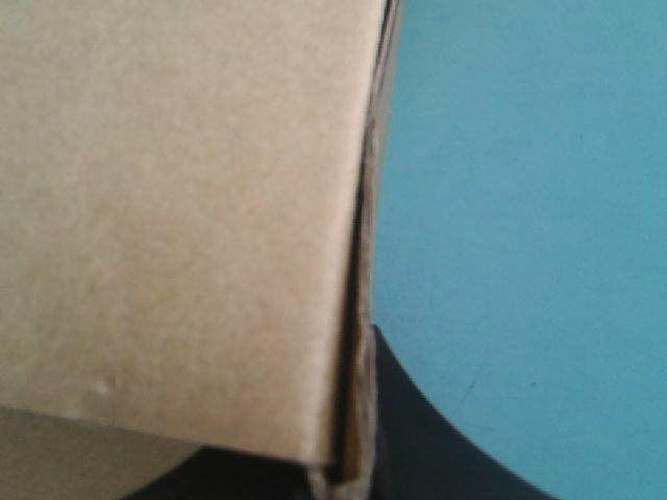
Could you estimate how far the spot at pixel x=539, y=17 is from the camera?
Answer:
37.0 cm
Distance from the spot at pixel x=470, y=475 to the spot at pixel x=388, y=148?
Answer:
29.6 cm
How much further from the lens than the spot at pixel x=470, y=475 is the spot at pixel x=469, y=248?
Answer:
26.6 cm
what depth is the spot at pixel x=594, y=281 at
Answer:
32.4 cm
